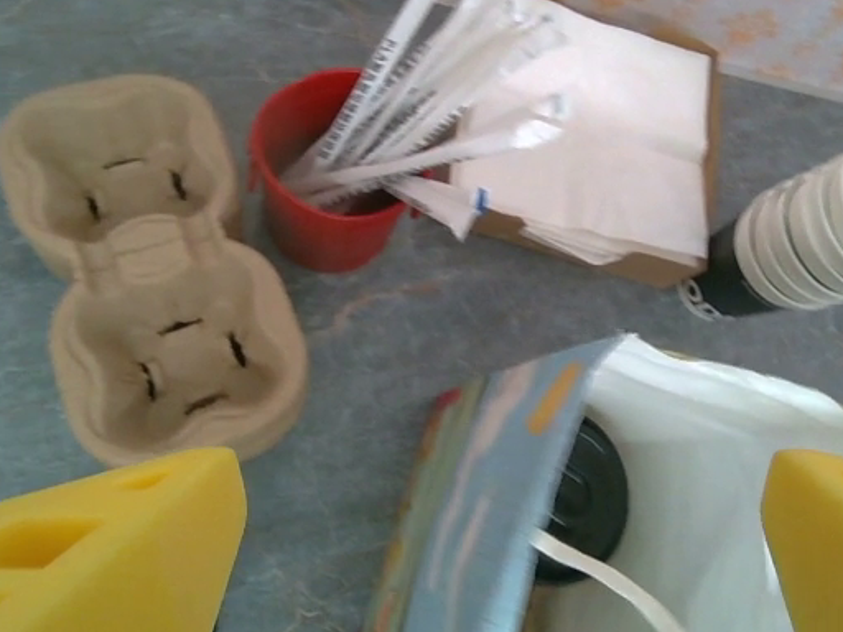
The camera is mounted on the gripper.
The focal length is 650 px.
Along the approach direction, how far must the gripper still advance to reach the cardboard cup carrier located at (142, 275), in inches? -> 8.1 in
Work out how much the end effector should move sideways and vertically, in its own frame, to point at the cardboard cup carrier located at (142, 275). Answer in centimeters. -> 17.7 cm left, 8.2 cm down
